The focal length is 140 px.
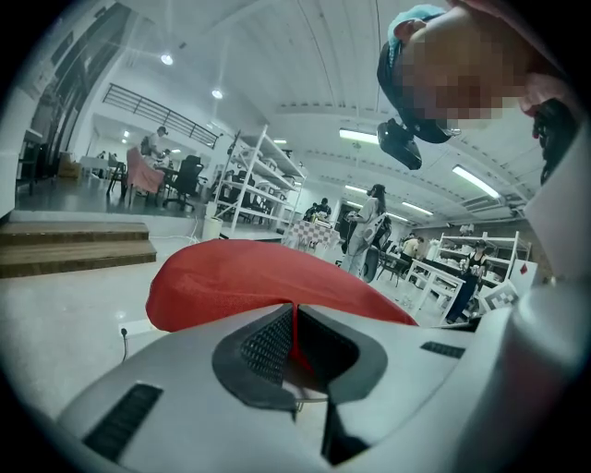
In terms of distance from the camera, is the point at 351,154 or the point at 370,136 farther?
the point at 351,154

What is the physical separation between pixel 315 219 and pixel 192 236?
1.982m

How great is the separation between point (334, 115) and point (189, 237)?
118.79 inches

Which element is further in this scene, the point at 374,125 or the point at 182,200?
the point at 182,200

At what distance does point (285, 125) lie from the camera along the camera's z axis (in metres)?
2.689

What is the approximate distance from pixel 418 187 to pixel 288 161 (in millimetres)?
3509

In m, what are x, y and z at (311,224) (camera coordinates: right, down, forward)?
(0.294, -0.184, 2.183)

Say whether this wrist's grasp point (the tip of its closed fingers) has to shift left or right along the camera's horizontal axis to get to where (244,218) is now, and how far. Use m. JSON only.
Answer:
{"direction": "left", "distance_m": 1.245}

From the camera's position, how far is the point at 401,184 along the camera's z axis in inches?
137.93

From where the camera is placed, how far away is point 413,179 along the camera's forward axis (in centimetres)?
292.8

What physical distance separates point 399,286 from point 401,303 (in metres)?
1.306

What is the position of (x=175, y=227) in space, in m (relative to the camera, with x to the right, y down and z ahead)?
(-1.637, -0.111, 1.615)

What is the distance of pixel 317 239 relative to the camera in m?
2.133

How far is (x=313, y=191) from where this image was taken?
219.05 inches

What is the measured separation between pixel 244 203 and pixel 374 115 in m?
2.942

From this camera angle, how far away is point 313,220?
7.499 ft

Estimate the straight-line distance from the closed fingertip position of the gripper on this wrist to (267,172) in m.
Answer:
2.589

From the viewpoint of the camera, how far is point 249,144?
2.201 m

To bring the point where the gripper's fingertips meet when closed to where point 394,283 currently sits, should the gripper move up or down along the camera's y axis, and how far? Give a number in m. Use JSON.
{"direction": "down", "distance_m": 1.204}

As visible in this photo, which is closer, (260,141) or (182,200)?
(260,141)

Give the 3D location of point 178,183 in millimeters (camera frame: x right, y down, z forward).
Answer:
(-2270, -1041, 2219)

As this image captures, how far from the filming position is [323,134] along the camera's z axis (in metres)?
2.840

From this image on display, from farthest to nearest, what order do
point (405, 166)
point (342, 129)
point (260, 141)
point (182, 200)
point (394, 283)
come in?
point (394, 283), point (405, 166), point (182, 200), point (342, 129), point (260, 141)

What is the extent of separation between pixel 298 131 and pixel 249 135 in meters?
1.669

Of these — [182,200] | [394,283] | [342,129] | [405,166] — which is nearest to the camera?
[342,129]

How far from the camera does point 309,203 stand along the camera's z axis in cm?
563.8

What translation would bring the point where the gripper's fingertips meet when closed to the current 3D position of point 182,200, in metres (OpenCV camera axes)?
(-2.239, -0.755, 2.231)
